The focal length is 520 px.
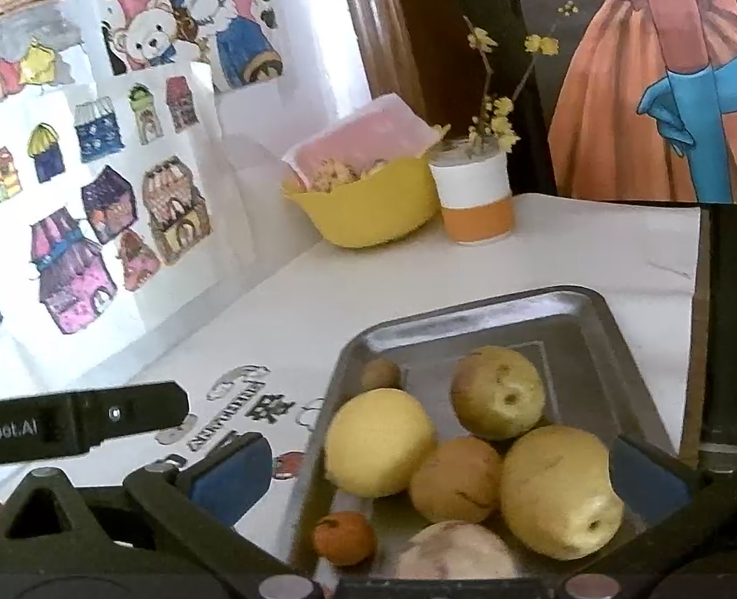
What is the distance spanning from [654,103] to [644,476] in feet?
2.490

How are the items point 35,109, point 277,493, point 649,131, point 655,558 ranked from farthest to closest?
point 649,131 > point 35,109 > point 277,493 > point 655,558

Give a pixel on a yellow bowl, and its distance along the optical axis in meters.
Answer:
(372, 211), 0.572 meters

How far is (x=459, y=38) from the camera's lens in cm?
74.3

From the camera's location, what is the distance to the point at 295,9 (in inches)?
25.65

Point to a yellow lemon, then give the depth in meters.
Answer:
(379, 442), 0.256 meters

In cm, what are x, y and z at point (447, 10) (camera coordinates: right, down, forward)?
(11.0, -44.9, 71.6)

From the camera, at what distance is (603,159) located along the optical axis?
0.764m

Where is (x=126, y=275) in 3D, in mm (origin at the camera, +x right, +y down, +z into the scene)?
(-240, -24, 477)

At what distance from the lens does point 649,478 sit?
0.310 ft

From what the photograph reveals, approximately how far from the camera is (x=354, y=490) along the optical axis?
26.0cm

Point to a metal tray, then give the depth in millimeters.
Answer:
[575, 313], 368 millimeters

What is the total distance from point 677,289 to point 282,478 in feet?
1.073

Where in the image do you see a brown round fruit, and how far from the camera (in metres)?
[456,481], 0.221 metres

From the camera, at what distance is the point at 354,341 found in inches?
16.54

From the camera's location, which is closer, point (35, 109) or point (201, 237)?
point (35, 109)

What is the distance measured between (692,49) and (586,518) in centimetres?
72.4

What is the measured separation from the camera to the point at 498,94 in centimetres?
80.8

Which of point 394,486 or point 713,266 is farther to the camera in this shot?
point 713,266

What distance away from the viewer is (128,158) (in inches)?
18.74

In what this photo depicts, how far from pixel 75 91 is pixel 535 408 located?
0.480 m
